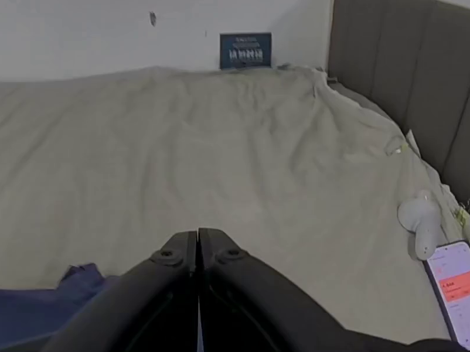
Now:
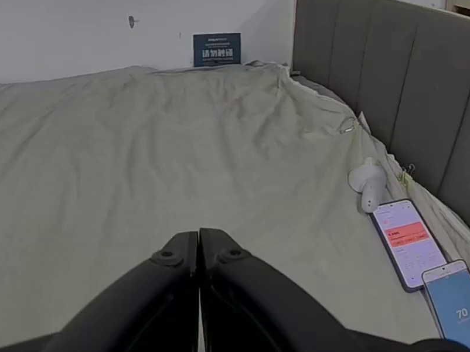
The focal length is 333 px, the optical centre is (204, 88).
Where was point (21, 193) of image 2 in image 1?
[18, 217]
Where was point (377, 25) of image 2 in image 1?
[434, 32]
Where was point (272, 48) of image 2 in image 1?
[304, 50]
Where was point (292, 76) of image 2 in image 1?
[329, 83]
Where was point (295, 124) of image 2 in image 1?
[334, 142]
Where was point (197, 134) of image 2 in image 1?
[223, 151]
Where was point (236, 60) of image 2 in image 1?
[266, 63]
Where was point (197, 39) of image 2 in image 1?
[224, 39]
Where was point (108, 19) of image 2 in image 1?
[127, 15]
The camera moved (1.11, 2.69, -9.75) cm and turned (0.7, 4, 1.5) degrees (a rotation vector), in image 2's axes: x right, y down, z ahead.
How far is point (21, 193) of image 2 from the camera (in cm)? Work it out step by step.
Same point in image 1: (18, 217)
Lens distortion: too large to triangulate
Depth by eye ≈ 51.9 cm
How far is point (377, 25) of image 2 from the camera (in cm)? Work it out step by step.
Same point in image 1: (434, 32)
Lens distortion: too large to triangulate
Depth by eye ≈ 62.0 cm
